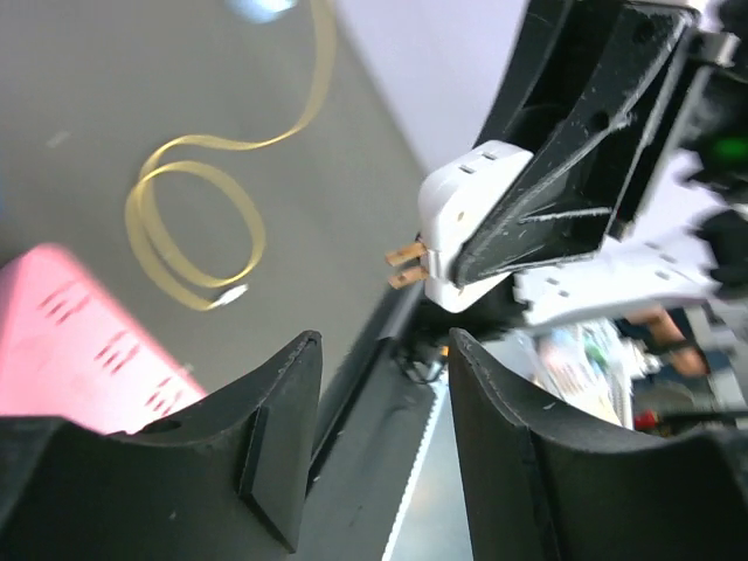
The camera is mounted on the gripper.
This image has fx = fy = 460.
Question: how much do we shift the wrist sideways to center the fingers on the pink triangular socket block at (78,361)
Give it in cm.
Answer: Left: 17.2 cm

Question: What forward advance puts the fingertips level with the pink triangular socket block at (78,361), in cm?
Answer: Around 4.7 cm

